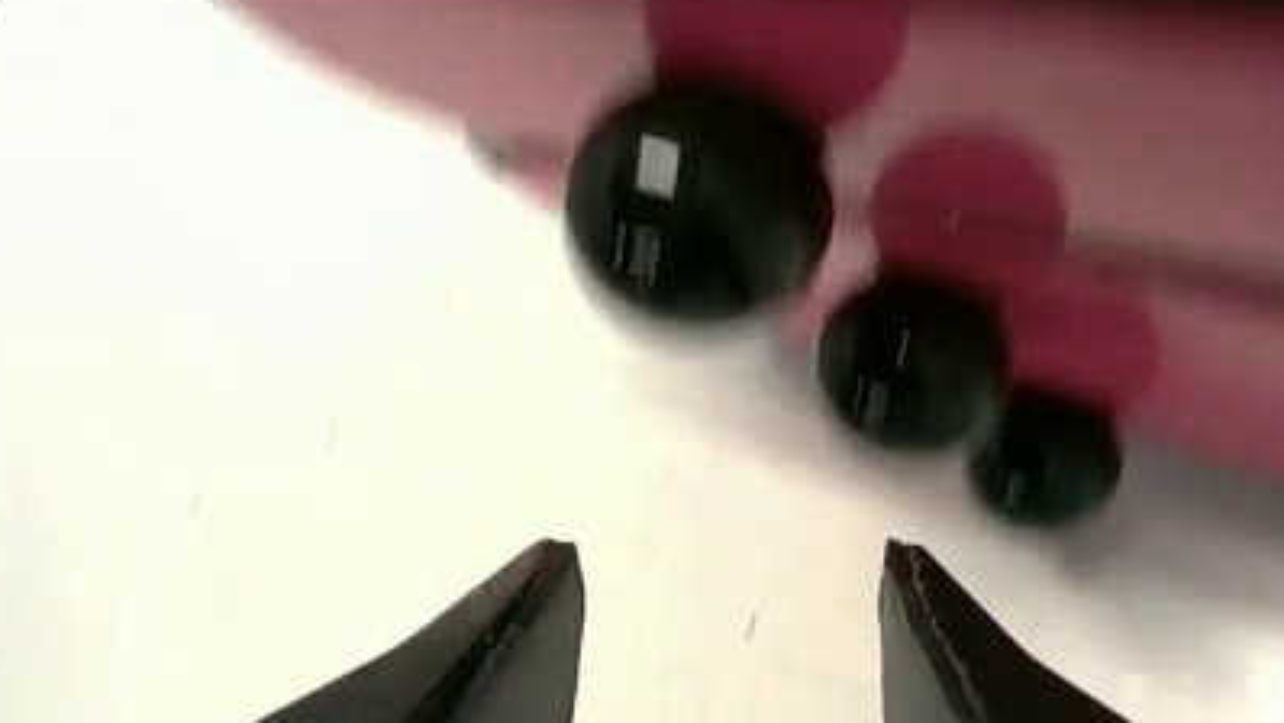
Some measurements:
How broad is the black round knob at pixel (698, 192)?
2.9 cm
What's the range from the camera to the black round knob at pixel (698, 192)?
13.3 cm
